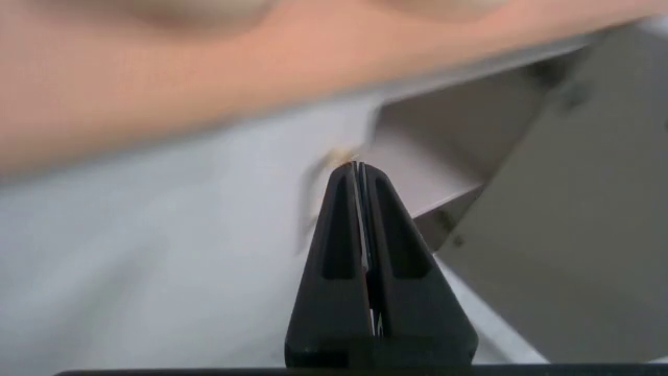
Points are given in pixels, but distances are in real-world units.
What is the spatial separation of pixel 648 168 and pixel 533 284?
1.055ft

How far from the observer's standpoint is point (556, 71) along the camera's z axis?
0.51 metres

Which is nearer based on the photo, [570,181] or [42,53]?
[42,53]

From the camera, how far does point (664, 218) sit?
19.57 inches

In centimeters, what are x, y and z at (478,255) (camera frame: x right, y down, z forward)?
(33.5, 14.4, 78.4)

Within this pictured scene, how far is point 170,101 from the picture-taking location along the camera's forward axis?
0.579 ft

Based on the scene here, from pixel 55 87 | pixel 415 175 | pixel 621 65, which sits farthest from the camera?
pixel 415 175

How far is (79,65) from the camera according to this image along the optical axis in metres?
0.18

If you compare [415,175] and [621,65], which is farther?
[415,175]

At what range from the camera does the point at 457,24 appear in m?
0.28

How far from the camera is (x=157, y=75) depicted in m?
0.18

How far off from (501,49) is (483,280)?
0.65 metres

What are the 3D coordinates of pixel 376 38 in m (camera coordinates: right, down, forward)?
(0.030, -0.108, 0.239)

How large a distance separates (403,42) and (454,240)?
0.66m

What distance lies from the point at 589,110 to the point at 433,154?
0.26 metres

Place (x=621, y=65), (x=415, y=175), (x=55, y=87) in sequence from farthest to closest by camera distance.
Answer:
(x=415, y=175) > (x=621, y=65) > (x=55, y=87)

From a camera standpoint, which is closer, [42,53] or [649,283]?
[42,53]

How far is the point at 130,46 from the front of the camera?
0.629ft

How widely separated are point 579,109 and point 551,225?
22.1cm

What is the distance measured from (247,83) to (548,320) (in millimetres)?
806

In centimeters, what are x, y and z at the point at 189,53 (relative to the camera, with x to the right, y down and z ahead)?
(-8.2, -7.9, 19.4)

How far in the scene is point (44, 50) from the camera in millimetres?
180

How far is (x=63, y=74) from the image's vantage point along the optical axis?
173 millimetres
